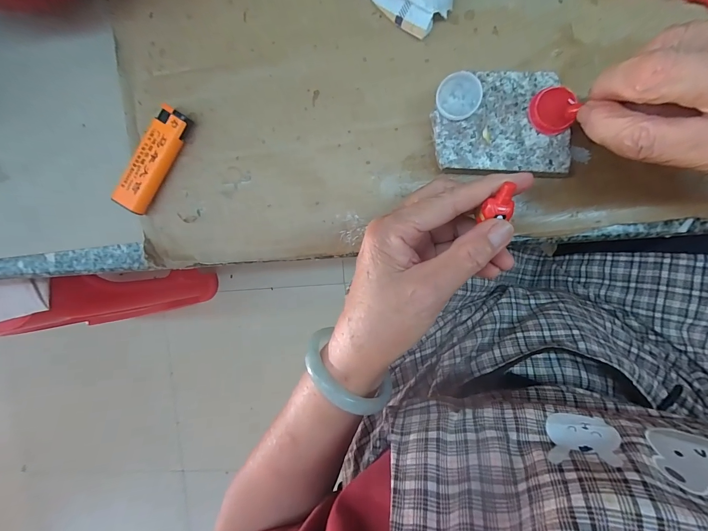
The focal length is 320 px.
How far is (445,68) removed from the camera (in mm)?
222

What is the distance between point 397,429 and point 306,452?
2.62 inches

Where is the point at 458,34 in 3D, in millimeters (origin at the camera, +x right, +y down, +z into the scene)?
(71, -157, 219)

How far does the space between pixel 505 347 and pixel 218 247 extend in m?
0.260

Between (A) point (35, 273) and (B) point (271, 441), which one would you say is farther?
(A) point (35, 273)

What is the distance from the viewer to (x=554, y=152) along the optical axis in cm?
20.2

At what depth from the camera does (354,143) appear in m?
0.231

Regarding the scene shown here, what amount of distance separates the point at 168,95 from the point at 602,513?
1.125ft

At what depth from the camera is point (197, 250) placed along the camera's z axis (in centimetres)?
24.5

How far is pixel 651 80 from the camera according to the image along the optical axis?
0.135 meters

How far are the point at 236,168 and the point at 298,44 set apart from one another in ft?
0.323

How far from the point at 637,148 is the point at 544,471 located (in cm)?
15.6

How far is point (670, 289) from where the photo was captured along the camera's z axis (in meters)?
0.314

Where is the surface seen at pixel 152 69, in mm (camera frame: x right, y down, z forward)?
(-150, -147, 241)

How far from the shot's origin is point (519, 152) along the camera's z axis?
0.204 meters

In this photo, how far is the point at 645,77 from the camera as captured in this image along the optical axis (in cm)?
13.6

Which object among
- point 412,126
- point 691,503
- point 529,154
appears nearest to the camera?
point 691,503

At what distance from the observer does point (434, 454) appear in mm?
175

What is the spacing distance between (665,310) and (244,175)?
0.405 metres

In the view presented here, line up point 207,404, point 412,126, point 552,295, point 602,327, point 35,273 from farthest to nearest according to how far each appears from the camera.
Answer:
point 207,404
point 552,295
point 602,327
point 35,273
point 412,126

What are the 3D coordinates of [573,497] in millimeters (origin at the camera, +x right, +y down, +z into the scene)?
(92, 98, 136)

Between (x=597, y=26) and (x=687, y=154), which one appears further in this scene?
(x=597, y=26)

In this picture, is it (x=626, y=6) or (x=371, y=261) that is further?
(x=626, y=6)
